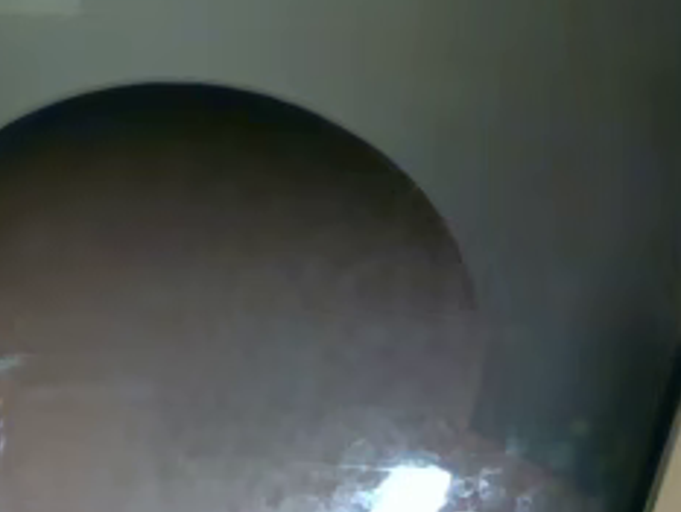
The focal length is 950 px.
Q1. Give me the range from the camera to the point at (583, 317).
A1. 0.076 m

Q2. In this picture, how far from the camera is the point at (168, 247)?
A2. 0.070 m

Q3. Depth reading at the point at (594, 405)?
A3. 0.079 m

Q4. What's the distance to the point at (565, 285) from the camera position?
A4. 0.075 m

